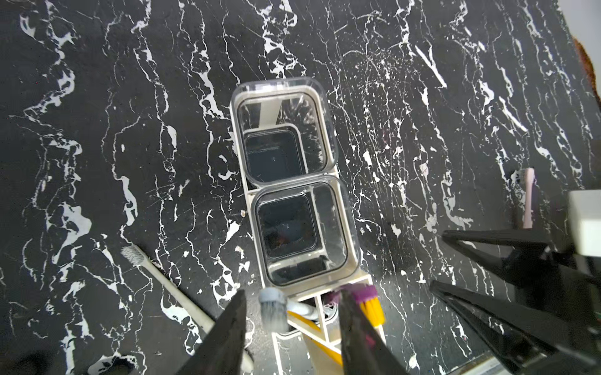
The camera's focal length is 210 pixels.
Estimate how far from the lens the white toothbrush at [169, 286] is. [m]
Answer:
Maybe 0.226 m.
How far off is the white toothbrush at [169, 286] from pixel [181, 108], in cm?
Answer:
About 19.2 cm.
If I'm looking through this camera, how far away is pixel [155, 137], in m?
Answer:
Maybe 0.247 m.
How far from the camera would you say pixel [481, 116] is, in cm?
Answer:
It's 34.6 cm away.
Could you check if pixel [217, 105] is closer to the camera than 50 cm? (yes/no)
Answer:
yes
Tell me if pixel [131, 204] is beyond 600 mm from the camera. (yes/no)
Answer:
no
